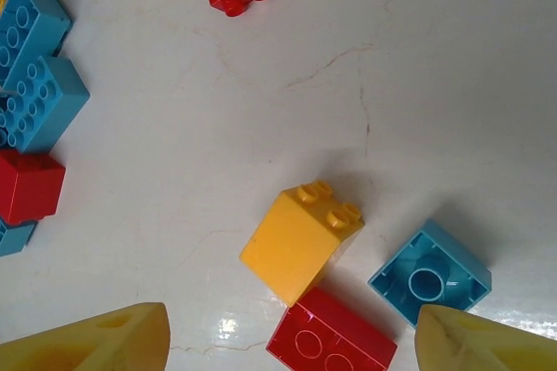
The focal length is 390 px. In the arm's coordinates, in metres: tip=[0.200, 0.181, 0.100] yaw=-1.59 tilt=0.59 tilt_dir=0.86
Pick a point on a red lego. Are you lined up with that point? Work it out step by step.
Red lego: pixel (325, 343)
Going straight down, the gripper lands at: (384, 241)
Gap right in the image ≈ -0.019 m
Gap up in the image ≈ -0.043 m
Image right, in the arm's axes = (cos(yaw), sin(yaw)) = (cos(-1.59), sin(-1.59)) = (-0.019, -1.000)
Image up, in the arm's axes = (-sin(yaw), cos(yaw)) = (1.000, -0.019)
Move = gap right * image right + gap up * image up = -0.019 * (-0.019, -1.000) + (-0.043) * (1.000, -0.019) = (-0.043, 0.020) m
Goal = tip + move = (0.200, 0.181) + (-0.043, 0.020) = (0.157, 0.201) m
Distance to move = sqrt((-0.043)^2 + 0.020^2) = 0.047 m
Lined up (within 0.02 m)? 0.047 >= 0.02, so no
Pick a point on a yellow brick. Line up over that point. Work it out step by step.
Yellow brick: pixel (305, 225)
Going straight down, the gripper lands at: (384, 241)
Gap right in the image ≈ -0.024 m
Gap up in the image ≈ 0.011 m
Image right, in the arm's axes = (cos(yaw), sin(yaw)) = (cos(-1.59), sin(-1.59)) = (-0.019, -1.000)
Image up, in the arm's axes = (-sin(yaw), cos(yaw)) = (1.000, -0.019)
Move = gap right * image right + gap up * image up = -0.024 * (-0.019, -1.000) + 0.011 * (1.000, -0.019) = (0.011, 0.024) m
Goal = tip + move = (0.200, 0.181) + (0.011, 0.024) = (0.211, 0.205) m
Distance to move = sqrt(0.011^2 + 0.024^2) = 0.026 m
Lined up to begin with (within 0.02 m)? 0.026 >= 0.02, so no
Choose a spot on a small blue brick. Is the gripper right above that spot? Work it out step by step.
Small blue brick: pixel (4, 238)
Going straight down, the gripper lands at: (384, 241)
Gap right in the image ≈ -0.264 m
Gap up in the image ≈ -0.026 m
Image right, in the arm's axes = (cos(yaw), sin(yaw)) = (cos(-1.59), sin(-1.59)) = (-0.019, -1.000)
Image up, in the arm's axes = (-sin(yaw), cos(yaw)) = (1.000, -0.019)
Move = gap right * image right + gap up * image up = -0.264 * (-0.019, -1.000) + (-0.026) * (1.000, -0.019) = (-0.021, 0.264) m
Goal = tip + move = (0.200, 0.181) + (-0.021, 0.264) = (0.179, 0.445) m
Distance to move = sqrt((-0.021)^2 + 0.264^2) = 0.265 m
Lined up (within 0.02 m)? 0.265 >= 0.02, so no
